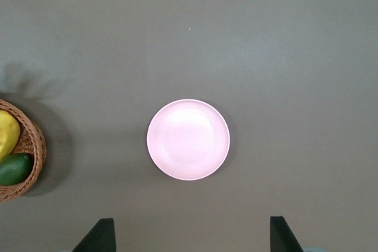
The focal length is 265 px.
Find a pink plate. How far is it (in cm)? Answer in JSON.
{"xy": [188, 140], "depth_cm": 64.3}
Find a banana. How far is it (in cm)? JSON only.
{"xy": [2, 140], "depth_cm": 58.9}
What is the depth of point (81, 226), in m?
0.678
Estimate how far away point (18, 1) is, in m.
0.599
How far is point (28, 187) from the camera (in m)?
0.595
